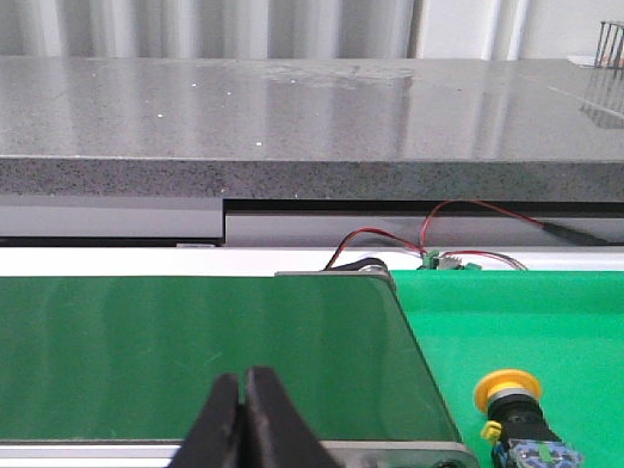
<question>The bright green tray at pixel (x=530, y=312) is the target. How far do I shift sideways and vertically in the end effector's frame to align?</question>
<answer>Right 22.6 cm; down 13.5 cm.</answer>
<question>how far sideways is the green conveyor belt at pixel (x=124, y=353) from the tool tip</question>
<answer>Left 6.5 cm.</answer>
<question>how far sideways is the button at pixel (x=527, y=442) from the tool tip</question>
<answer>Right 14.6 cm.</answer>
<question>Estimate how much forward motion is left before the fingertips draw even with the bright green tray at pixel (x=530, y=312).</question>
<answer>32.8 cm.</answer>
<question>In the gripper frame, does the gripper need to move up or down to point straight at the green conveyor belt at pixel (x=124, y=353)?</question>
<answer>Down.</answer>
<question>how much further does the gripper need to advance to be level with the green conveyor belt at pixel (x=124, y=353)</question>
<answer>17.9 cm.</answer>
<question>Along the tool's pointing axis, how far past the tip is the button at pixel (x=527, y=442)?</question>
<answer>15.8 cm.</answer>
